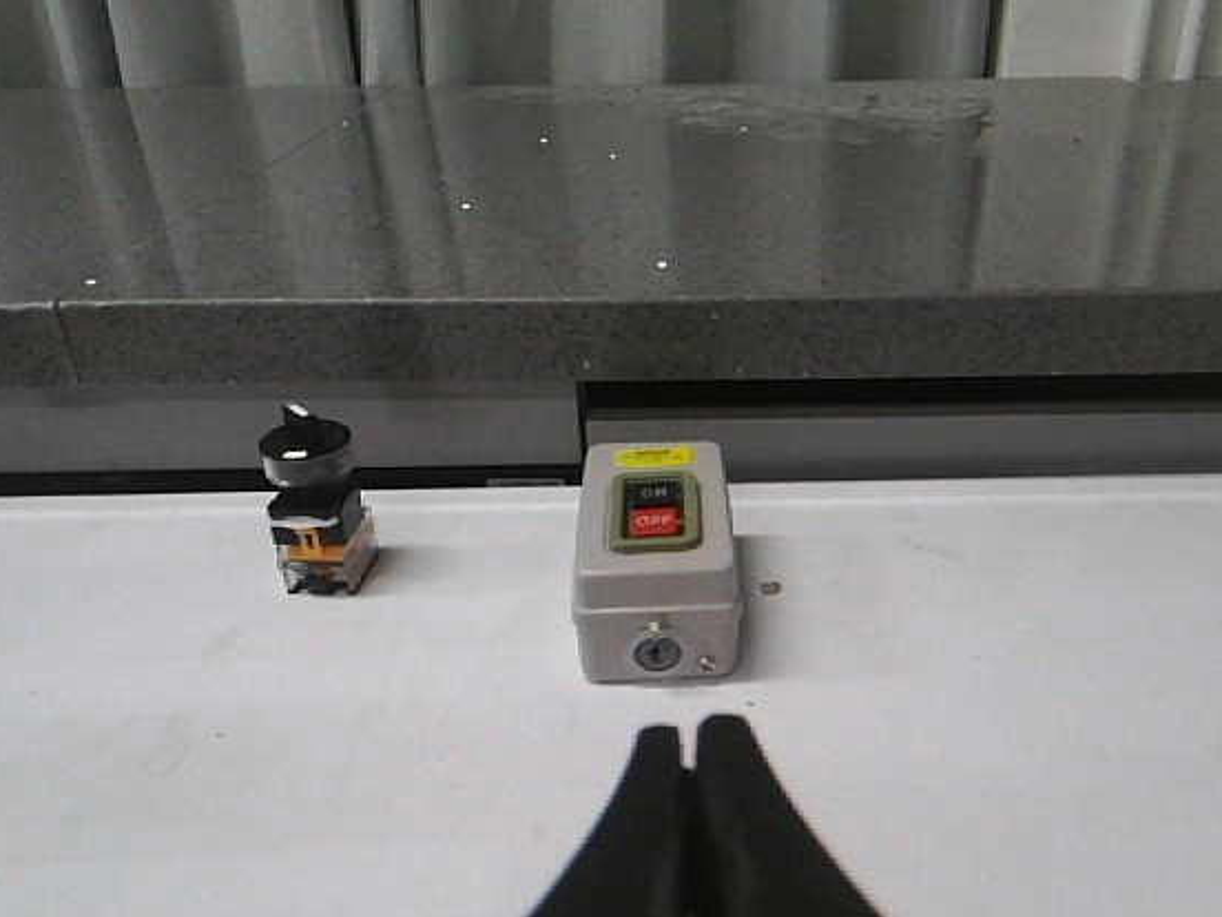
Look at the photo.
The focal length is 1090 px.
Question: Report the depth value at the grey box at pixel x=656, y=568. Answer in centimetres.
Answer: It's roughly 37.1 cm from the lens.

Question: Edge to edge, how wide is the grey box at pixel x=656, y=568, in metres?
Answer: That'd be about 0.056 m.

